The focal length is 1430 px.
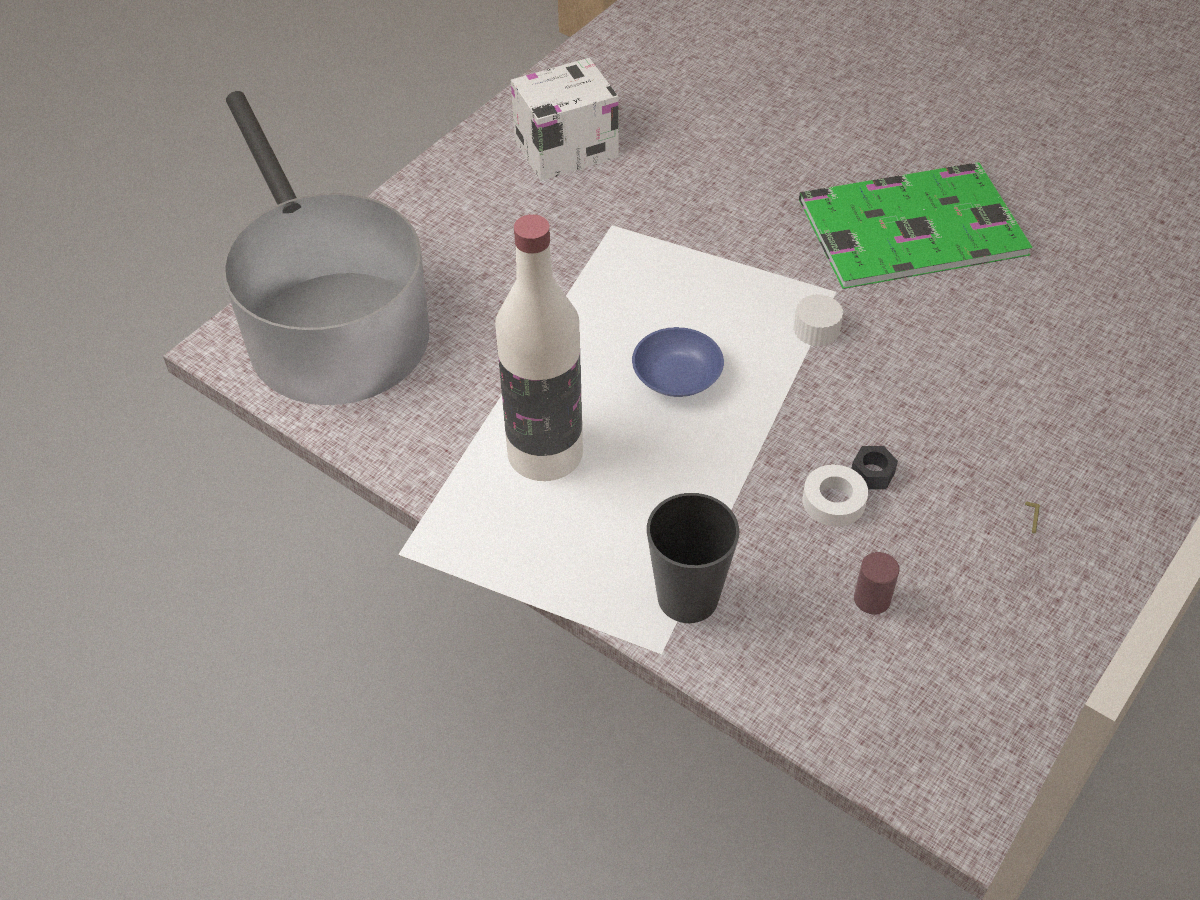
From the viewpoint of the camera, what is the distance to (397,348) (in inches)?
57.25

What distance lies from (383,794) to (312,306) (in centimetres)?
82.0

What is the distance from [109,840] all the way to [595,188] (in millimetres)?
1149

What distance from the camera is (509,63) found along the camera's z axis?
3.140m

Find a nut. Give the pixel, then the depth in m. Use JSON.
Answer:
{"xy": [879, 460], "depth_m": 1.410}

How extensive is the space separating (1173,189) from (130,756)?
161.4cm

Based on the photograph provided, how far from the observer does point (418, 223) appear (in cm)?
164.6

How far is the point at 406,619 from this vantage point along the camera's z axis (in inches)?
88.13

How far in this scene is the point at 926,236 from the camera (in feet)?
5.273

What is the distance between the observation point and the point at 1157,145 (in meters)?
1.723

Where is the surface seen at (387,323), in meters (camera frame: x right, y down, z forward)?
(-0.211, -0.126, 1.417)

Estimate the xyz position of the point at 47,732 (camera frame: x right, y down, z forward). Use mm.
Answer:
(-822, 420, 2119)

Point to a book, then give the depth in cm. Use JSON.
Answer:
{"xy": [913, 225], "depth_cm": 161.9}

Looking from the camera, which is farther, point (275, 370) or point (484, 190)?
point (484, 190)

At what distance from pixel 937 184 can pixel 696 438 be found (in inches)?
18.73

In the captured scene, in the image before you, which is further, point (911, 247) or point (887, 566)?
point (911, 247)

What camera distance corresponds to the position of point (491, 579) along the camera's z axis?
1335mm

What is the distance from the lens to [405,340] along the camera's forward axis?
1459mm

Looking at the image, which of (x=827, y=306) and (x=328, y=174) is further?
(x=328, y=174)
